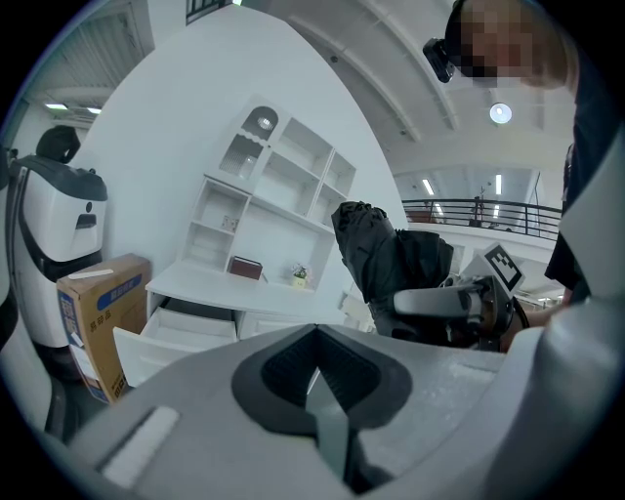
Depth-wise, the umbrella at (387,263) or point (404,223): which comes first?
The umbrella at (387,263).
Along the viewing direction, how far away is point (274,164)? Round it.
~95 centimeters.
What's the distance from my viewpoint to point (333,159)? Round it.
~114 centimeters.
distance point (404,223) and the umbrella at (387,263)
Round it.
~252 centimeters.
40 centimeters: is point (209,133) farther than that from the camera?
Yep.
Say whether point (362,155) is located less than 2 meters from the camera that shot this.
Yep.
